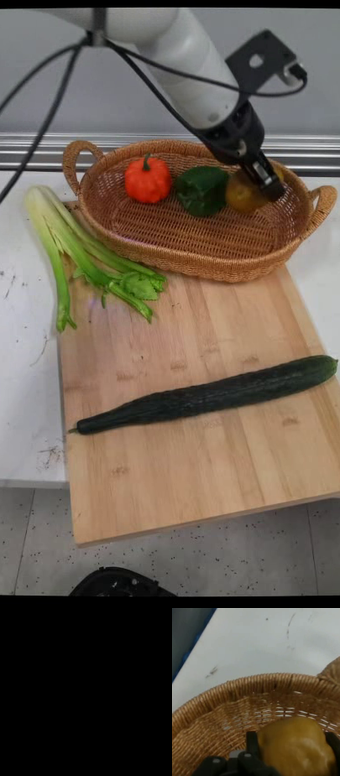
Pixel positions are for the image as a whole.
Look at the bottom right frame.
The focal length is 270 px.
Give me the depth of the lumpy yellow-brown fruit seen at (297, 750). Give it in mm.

Approximately 147 mm.

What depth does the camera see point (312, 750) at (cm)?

Roughly 14.7 cm.

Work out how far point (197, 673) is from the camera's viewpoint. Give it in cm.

The camera is 33.1 cm from point (197, 673).

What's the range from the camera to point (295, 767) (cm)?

Roughly 14.2 cm from the viewpoint.

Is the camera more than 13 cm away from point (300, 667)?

yes

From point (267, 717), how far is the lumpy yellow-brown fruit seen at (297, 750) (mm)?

Approximately 125 mm.

